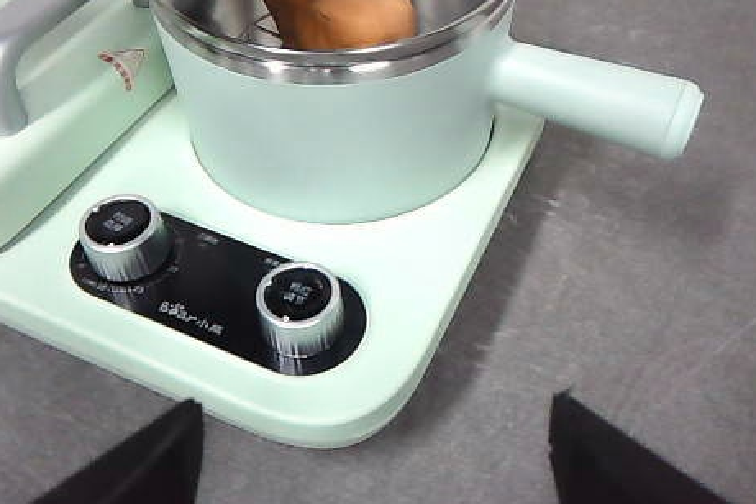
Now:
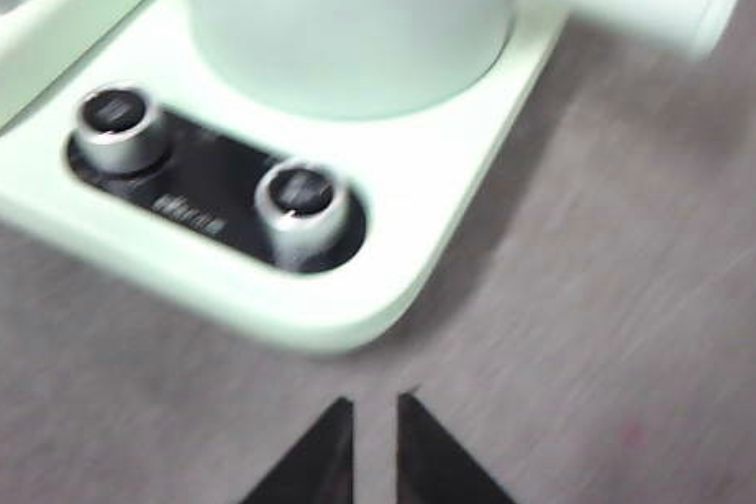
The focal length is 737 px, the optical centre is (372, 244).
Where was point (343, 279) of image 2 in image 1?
[343, 376]
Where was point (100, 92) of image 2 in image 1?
[104, 205]
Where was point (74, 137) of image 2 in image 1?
[80, 247]
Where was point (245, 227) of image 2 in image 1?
[246, 330]
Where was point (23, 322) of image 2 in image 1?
[31, 428]
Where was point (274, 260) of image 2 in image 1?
[276, 361]
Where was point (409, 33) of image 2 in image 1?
[397, 140]
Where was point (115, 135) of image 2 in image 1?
[119, 245]
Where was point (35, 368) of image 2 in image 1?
[42, 474]
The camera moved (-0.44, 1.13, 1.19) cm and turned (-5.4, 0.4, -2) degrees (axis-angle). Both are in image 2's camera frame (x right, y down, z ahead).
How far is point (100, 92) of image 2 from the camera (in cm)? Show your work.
In image 1: (104, 205)
Lens distortion: small
Without the rotation = (104, 205) rotated by (5.4, -0.4, 2) degrees = (98, 125)
Parallax in y = 125 − 92 = 33 px
Pixels from centre = 125 − 244 = -119 px
Depth = (focal length × move down − pixels from centre × move ahead) / parallax = (737 × 1.13 − (-119) × 1.19) / 33 = (832.81 − (-141.61)) / 33 = 974.42 / 33 = 29.5 cm
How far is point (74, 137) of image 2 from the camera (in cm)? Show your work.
In image 1: (80, 247)
Lens distortion: small
Without the rotation = (80, 247) rotated by (5.4, -0.4, 2) degrees = (74, 167)
Parallax in y = 167 − 137 = 30 px
Pixels from centre = 167 − 244 = -77 px
Depth = (focal length × move down − pixels from centre × move ahead) / parallax = (737 × 1.13 − (-77) × 1.19) / 30 = (832.81 − (-91.63)) / 30 = 924.44 / 30 = 30.8 cm
